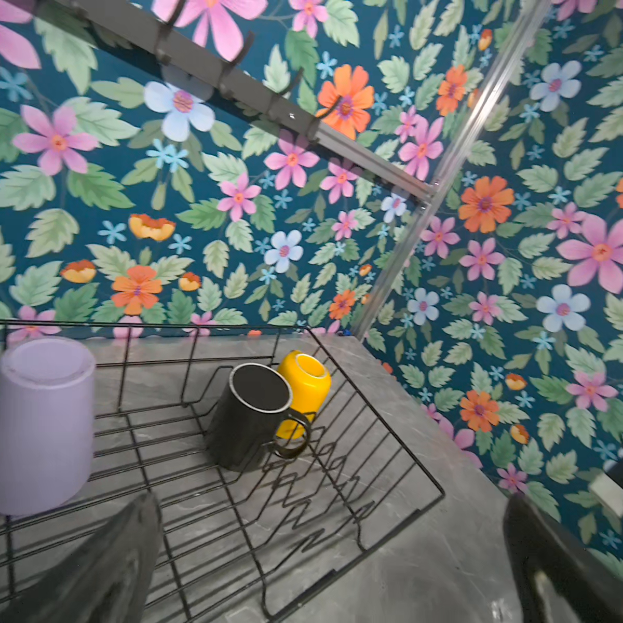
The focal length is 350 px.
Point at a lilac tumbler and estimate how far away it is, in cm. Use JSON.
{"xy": [37, 446], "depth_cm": 27.8}
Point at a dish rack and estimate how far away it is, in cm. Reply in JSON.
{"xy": [266, 533], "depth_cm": 41.1}
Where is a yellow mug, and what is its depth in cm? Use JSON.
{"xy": [307, 375], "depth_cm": 47.9}
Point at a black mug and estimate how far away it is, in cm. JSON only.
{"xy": [252, 407], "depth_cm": 38.5}
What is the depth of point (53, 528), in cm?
32.4
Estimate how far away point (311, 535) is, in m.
0.433
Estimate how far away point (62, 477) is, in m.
0.307
